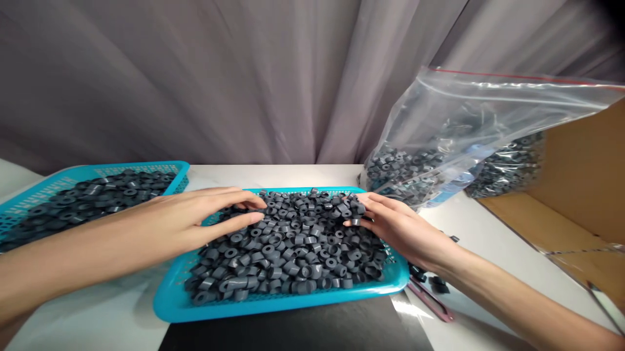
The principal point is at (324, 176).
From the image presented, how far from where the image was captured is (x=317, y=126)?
1.165 feet

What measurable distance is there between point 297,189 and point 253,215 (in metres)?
0.135

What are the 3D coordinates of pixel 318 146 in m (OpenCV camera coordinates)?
(-0.015, -0.105, 0.409)

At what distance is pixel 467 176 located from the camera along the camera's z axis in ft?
1.000

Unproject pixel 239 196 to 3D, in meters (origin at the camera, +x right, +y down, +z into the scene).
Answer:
(-0.094, 0.030, 0.172)

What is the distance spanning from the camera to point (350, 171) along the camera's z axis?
0.429 metres

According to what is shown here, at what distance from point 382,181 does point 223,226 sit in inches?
10.03

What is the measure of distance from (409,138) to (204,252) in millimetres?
496

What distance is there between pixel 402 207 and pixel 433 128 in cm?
33.1

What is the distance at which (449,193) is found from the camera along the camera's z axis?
315 millimetres

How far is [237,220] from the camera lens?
0.159m

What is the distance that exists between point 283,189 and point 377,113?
327 millimetres

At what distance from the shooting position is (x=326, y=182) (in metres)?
0.400

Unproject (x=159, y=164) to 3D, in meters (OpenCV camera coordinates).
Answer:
(-0.361, -0.034, 0.340)

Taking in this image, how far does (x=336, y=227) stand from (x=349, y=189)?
0.099 m

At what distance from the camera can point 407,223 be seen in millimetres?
170

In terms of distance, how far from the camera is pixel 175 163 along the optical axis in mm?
344

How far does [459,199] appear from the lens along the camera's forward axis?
1.339 ft
